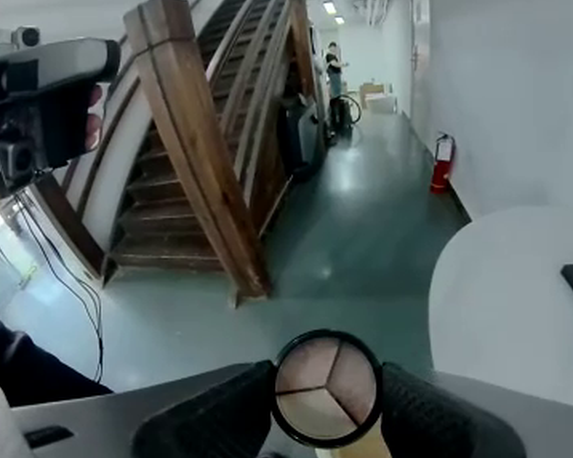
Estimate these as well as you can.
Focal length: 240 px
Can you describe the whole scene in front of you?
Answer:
You are looking down a hallway with a shiny grey-green floor and white walls, with a wooden staircase on the left and a fire extinguisher on the right. A round black-rimmed item with three pale sections is between your gripper fingers, and a white rounded table edge is at the right. A person and some boxes can be seen at the far end of the hallway.
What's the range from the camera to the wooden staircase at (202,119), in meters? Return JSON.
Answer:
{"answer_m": 0.78}
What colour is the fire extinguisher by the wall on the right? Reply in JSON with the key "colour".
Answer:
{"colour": "red"}
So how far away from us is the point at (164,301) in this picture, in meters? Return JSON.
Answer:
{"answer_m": 1.40}
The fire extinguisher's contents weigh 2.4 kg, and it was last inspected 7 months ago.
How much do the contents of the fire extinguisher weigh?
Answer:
2.4 kg
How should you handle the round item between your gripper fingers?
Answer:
Hold it gently by its rim and keep it level, without touching or pressing on the three sections inside.
